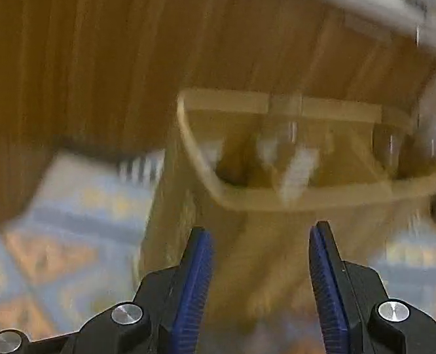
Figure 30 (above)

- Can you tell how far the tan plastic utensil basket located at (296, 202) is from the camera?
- 7.3 in
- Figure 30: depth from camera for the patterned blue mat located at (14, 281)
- 9.8 in
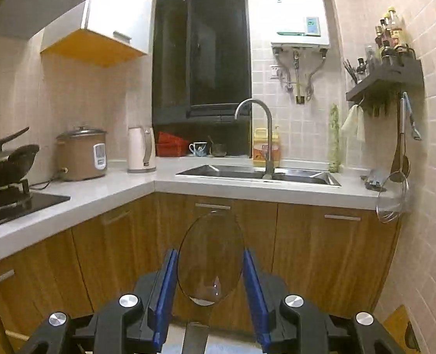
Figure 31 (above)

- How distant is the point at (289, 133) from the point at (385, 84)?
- 28.7 in
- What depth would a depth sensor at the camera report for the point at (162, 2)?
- 58.4 in
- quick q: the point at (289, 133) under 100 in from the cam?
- yes
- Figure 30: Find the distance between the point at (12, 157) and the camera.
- 34.9 in
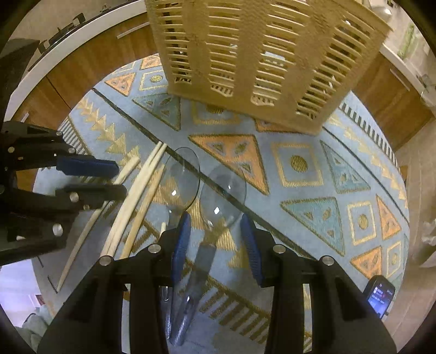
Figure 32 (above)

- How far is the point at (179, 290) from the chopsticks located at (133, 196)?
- 3.5 in
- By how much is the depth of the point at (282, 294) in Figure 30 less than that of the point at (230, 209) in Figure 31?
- 25.0 in
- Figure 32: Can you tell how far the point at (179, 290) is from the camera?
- 4.3 in
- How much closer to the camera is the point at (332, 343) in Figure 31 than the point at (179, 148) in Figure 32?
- 3.6 in
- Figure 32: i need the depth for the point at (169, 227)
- 5.0 in
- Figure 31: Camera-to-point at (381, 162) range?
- 37.5 in
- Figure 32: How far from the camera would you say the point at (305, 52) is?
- 3.2 in
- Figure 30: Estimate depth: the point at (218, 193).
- 6.8 in
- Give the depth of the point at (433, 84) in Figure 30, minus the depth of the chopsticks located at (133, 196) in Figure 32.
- 35.5 in
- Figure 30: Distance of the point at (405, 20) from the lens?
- 36.6 in
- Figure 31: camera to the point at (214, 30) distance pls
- 55.8 in
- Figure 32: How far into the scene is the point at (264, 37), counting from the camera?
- 3.2 in
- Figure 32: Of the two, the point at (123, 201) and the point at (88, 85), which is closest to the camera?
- the point at (123, 201)
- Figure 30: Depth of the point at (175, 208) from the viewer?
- 8.0 in
